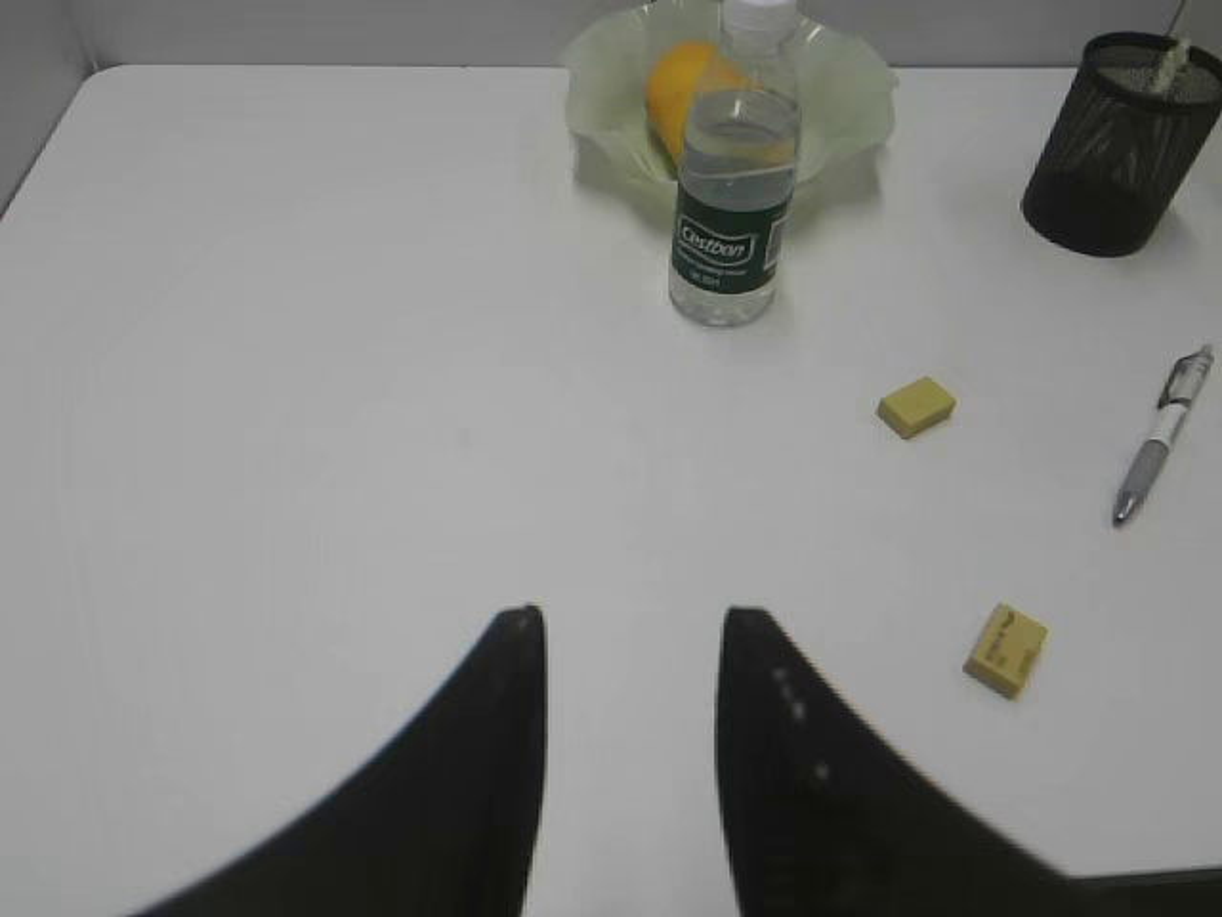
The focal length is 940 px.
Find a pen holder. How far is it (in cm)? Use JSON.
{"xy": [1116, 146], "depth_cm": 51.7}
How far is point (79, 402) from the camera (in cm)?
45.7
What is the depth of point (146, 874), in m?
0.320
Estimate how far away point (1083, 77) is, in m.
0.519
